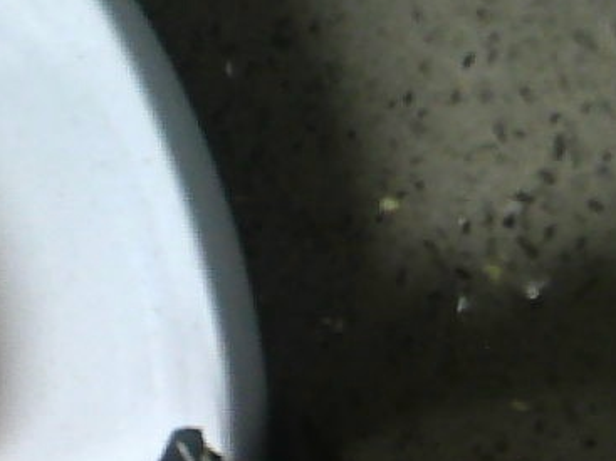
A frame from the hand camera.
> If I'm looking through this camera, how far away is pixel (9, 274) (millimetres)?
Its depth is about 146 millimetres.
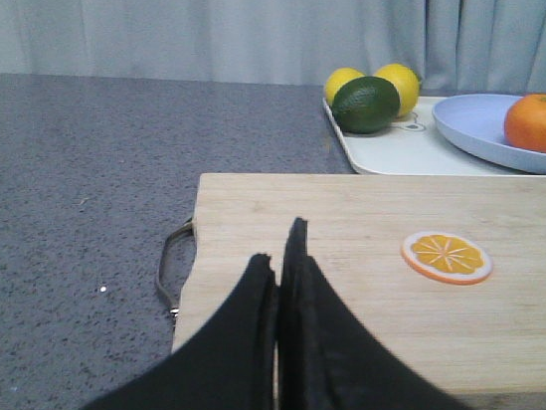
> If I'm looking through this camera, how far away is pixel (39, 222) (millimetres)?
Its depth is about 376 millimetres.
